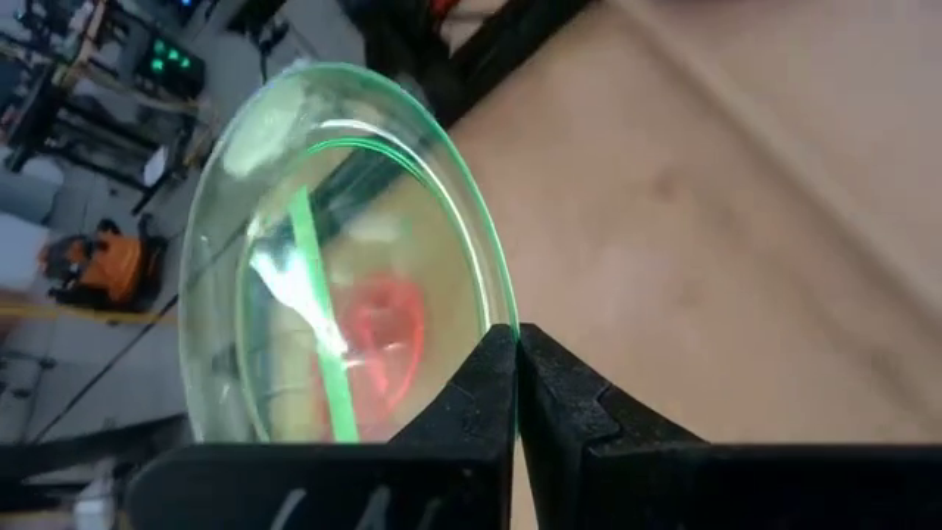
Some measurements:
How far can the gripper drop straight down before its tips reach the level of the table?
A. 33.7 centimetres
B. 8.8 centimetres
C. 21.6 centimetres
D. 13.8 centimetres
C

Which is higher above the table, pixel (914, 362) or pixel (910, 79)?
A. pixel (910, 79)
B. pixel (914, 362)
A

